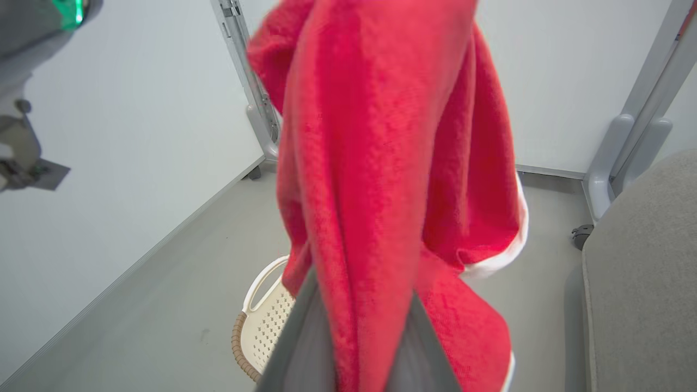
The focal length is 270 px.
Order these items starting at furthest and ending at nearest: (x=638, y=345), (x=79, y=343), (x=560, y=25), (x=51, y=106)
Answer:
(x=79, y=343) → (x=560, y=25) → (x=51, y=106) → (x=638, y=345)

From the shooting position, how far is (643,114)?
0.51 m

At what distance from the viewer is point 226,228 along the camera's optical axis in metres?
0.78

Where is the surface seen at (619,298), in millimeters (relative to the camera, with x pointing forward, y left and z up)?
(301, -322, -122)

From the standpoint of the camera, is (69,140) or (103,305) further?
(103,305)

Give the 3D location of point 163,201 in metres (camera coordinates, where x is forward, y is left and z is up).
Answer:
(0.634, 0.445, -0.013)

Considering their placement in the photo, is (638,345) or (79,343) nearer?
(638,345)

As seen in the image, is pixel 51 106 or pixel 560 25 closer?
pixel 51 106

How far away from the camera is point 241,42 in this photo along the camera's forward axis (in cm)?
75.0

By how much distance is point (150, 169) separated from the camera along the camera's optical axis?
0.59m

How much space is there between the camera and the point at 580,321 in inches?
17.98

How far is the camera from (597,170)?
1.965ft

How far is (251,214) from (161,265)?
27.0 cm

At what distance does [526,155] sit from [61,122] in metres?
0.98

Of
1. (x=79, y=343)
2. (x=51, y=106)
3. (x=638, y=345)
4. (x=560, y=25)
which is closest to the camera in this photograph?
(x=638, y=345)

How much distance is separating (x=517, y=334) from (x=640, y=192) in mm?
292

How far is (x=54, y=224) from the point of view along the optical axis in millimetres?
465

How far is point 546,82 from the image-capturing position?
1.826 ft

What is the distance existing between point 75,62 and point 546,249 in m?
0.99

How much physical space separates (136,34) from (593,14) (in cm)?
87.4

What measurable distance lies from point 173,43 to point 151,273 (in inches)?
22.60

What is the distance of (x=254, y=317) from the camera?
415 millimetres

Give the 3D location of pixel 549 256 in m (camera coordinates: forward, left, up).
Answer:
(0.562, -0.432, -0.131)
